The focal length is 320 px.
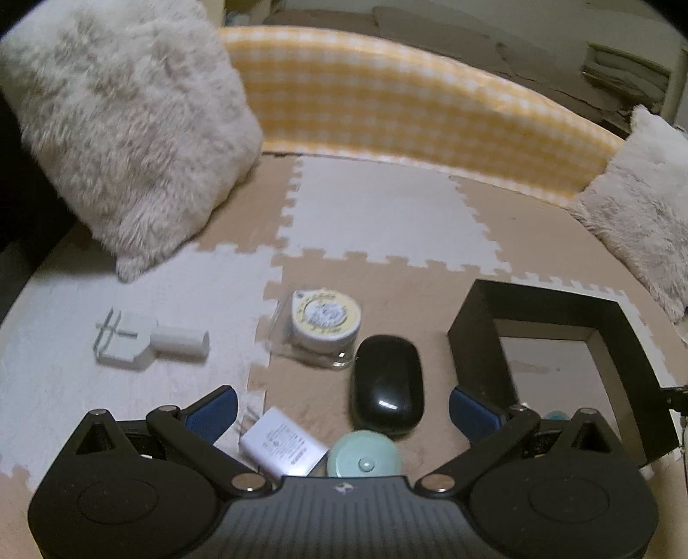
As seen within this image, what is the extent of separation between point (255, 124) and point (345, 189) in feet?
0.573

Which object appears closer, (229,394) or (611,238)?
(229,394)

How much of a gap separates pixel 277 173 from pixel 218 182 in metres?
0.157

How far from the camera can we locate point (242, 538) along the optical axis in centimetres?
4.3

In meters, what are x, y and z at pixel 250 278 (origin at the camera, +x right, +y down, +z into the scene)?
(-0.092, -0.034, 0.305)

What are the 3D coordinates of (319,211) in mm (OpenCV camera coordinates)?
(-32, -132, 402)

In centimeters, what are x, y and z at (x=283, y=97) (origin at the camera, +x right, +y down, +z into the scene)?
(-10.0, -35.8, 43.9)

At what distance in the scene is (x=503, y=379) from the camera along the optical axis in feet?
0.605

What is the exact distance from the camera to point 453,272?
0.353 meters

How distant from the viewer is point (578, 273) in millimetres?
405

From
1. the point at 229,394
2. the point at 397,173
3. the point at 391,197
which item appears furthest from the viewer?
the point at 397,173

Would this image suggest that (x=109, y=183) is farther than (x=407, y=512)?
Yes

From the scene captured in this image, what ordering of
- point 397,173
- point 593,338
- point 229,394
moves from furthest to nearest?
point 397,173, point 593,338, point 229,394

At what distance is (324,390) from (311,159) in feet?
1.447

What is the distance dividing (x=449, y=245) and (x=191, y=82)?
1.226 ft

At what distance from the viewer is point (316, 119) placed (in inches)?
18.95

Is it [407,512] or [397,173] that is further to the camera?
[397,173]

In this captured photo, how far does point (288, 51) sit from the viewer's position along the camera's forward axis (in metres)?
0.366

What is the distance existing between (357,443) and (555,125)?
635 mm

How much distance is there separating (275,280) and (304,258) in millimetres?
45

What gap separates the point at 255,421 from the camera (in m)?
0.211

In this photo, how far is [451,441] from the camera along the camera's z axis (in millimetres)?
217

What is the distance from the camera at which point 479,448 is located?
0.238ft
